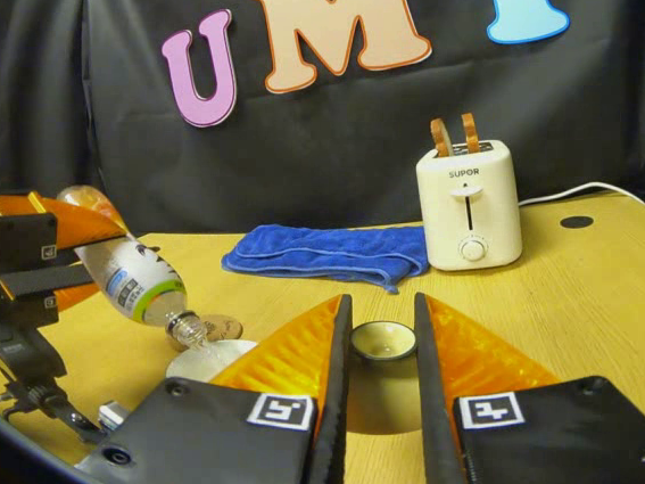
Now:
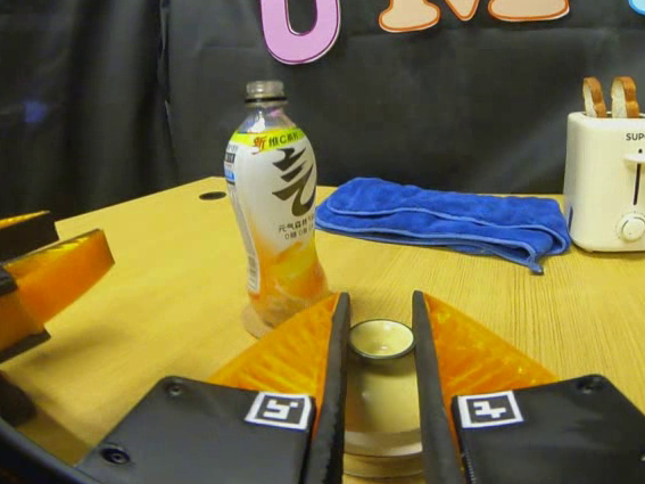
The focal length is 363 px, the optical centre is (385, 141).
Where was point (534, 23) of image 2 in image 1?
[400, 68]
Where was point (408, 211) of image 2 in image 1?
[295, 250]
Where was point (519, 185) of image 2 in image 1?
[406, 214]
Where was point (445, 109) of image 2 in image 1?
[333, 155]
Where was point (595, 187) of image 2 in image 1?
[437, 217]
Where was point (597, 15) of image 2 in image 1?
[459, 51]
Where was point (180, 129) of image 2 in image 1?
[115, 193]
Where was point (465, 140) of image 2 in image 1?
[356, 180]
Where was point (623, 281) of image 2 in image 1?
[467, 295]
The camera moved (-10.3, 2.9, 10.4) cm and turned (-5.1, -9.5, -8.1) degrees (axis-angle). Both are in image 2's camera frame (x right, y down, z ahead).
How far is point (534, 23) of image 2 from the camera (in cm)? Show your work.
In image 1: (400, 68)
Lens distortion: too large to triangulate
Depth ≈ 63.5 cm
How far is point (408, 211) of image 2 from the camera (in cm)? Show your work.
In image 1: (295, 250)
Lens distortion: too large to triangulate
Depth ≈ 46.9 cm
